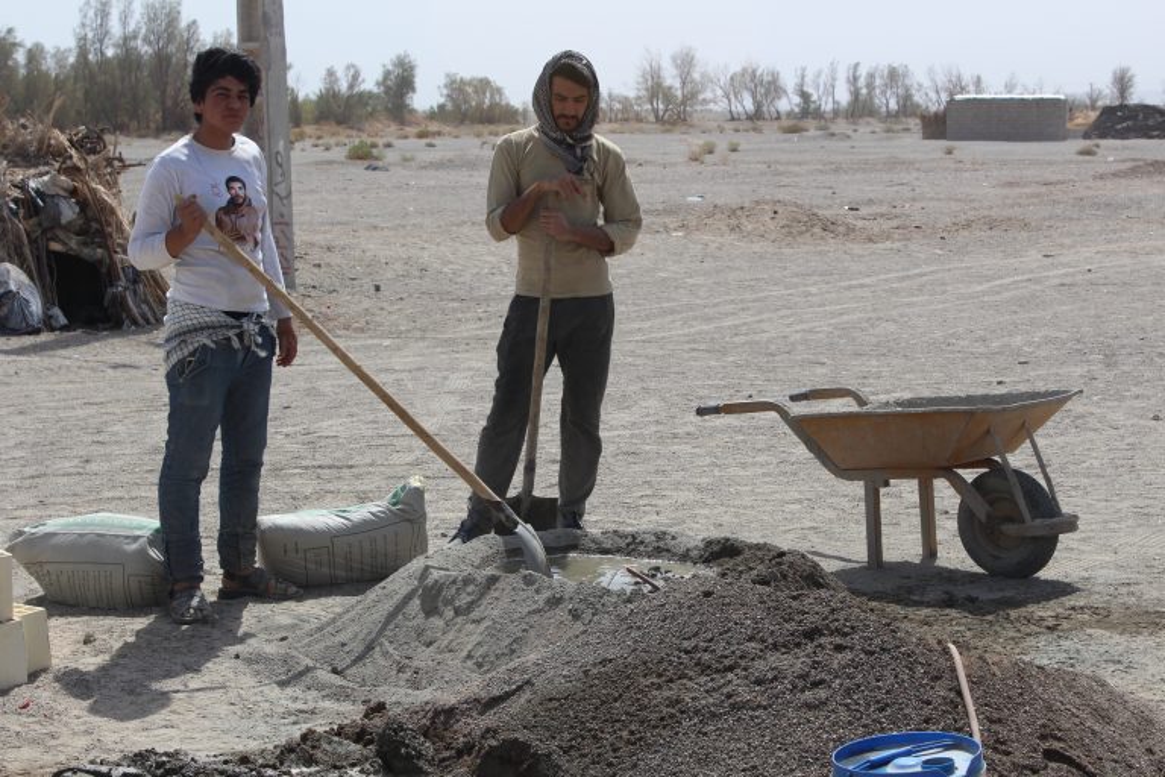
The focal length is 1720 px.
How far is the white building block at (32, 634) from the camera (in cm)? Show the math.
Endpoints: (24, 604), (42, 672)
Actual size ≈ 22.6 cm
Apparent size = √((42 − 24)² + (672 − 604)²) = 70 px
Distance = focal length × actual size / apparent size = 1720 × 22.6 / 70 = 555.3 cm
